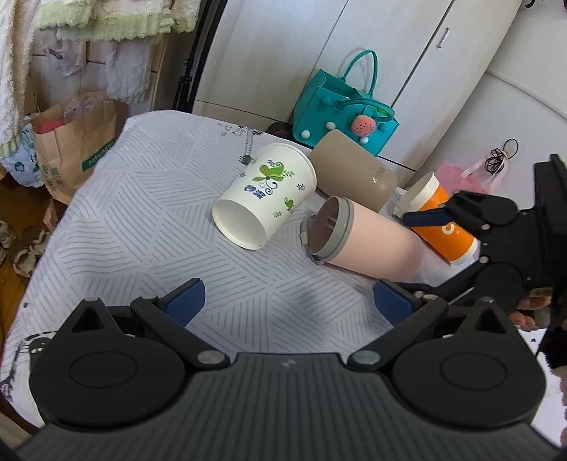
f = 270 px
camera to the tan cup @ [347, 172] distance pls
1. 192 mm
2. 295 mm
2.
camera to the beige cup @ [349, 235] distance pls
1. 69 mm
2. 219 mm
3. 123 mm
2.
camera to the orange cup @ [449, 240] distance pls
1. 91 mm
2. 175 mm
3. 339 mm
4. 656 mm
3.
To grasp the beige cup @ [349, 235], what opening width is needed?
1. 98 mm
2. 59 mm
2.
